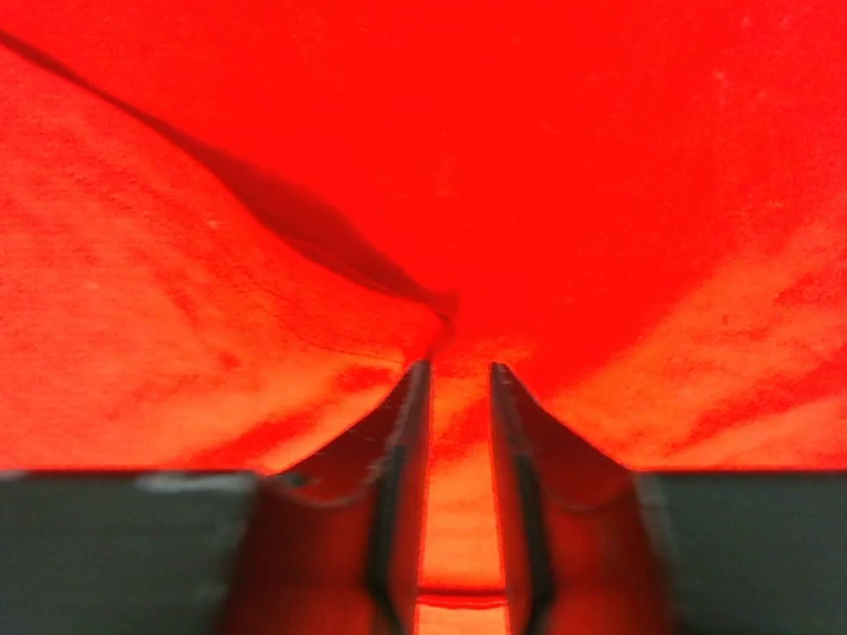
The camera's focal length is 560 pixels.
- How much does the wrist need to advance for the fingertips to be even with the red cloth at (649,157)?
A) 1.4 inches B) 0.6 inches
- A) 1.4 inches
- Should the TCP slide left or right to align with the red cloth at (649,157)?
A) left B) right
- B) right
